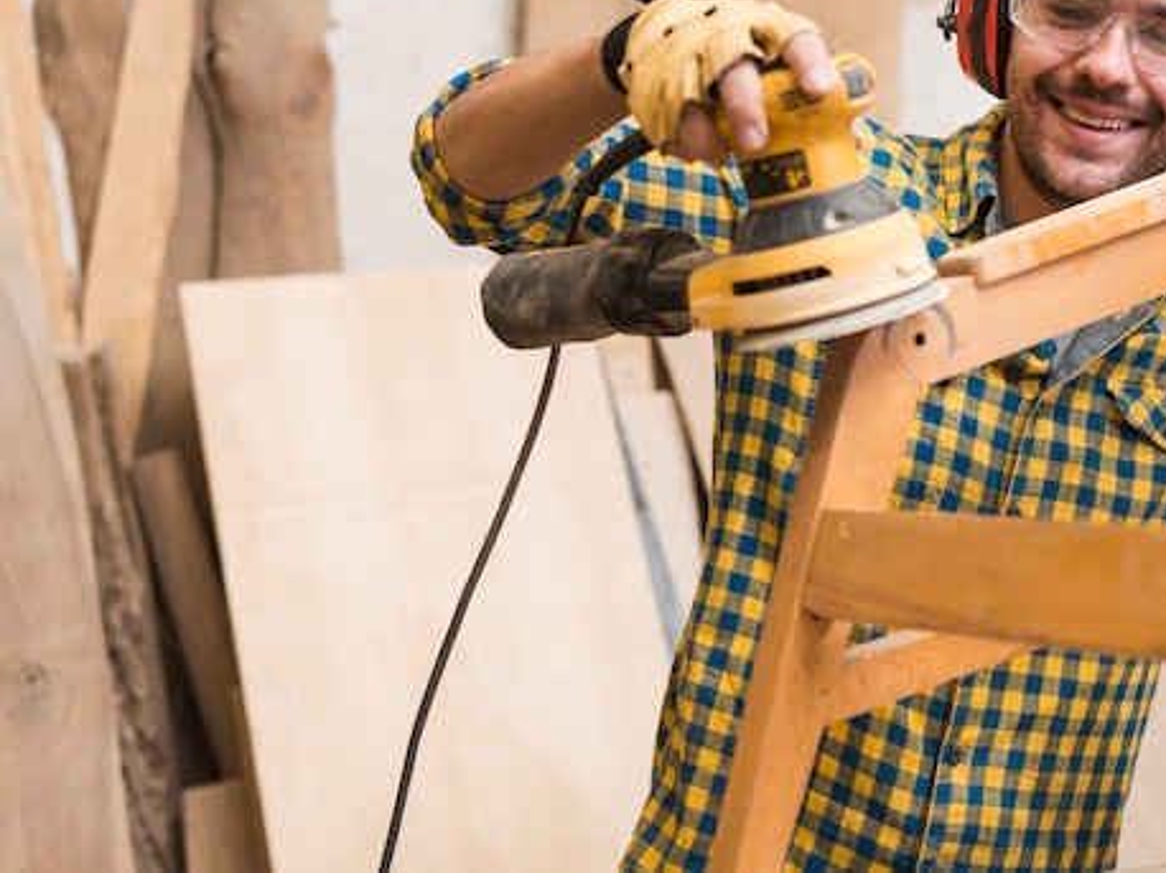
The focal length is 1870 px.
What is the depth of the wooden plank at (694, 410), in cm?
324.2
